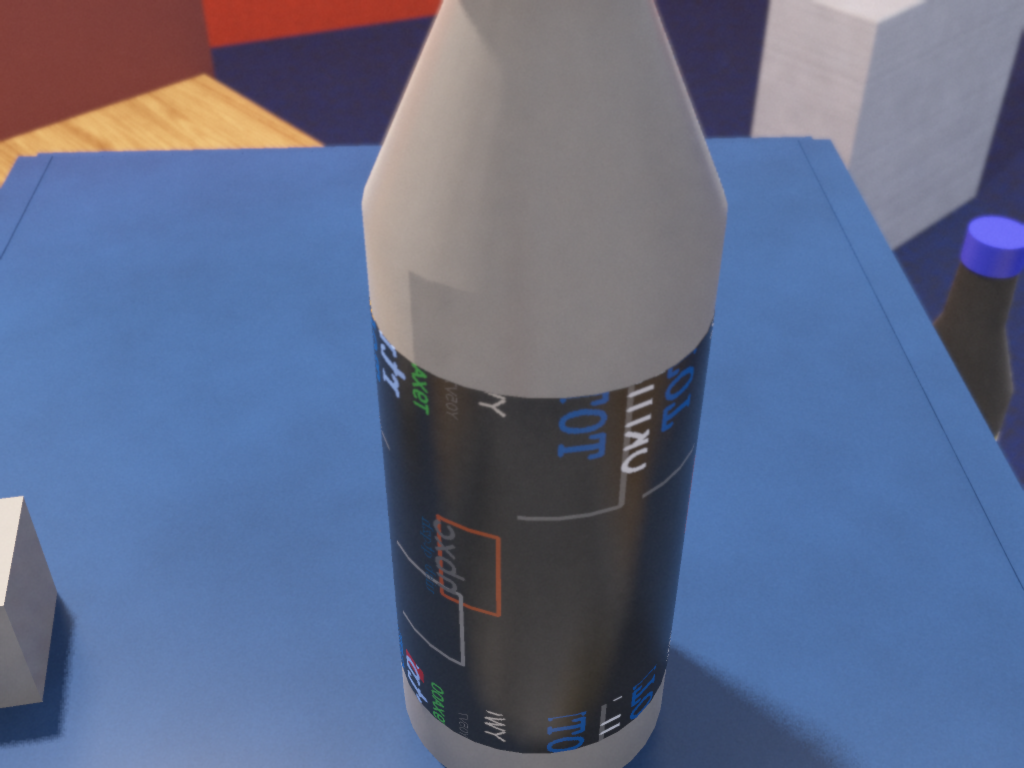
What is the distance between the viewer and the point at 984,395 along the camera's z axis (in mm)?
626

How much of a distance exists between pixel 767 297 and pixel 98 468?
20.6 centimetres

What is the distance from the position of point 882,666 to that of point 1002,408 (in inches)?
16.17

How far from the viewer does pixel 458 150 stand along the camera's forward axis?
163 mm

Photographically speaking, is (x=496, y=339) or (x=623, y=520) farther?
(x=623, y=520)

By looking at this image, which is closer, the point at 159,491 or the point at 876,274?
the point at 159,491

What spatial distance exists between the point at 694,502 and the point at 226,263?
0.587 ft

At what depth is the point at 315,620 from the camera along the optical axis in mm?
277

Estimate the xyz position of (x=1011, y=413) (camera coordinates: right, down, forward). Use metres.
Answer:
(0.836, 0.049, 2.001)

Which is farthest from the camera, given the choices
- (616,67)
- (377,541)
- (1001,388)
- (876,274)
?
(1001,388)

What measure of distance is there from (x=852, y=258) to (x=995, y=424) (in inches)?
11.46

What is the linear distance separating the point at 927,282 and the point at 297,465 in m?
2.172

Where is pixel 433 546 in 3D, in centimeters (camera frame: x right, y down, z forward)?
(-1.3, 2.8, 20.5)

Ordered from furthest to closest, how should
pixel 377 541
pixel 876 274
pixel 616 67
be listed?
pixel 876 274, pixel 377 541, pixel 616 67

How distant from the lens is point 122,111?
3.948 ft

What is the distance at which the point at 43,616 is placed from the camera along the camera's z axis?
268mm

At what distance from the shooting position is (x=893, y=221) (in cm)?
232.4

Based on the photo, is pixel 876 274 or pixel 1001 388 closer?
pixel 876 274

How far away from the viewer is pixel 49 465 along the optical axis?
31.7 centimetres

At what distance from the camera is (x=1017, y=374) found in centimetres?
208.2

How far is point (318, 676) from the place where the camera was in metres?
0.265

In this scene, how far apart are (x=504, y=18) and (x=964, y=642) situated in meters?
0.189

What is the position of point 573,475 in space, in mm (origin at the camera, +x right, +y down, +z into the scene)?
(10, 14, 186)
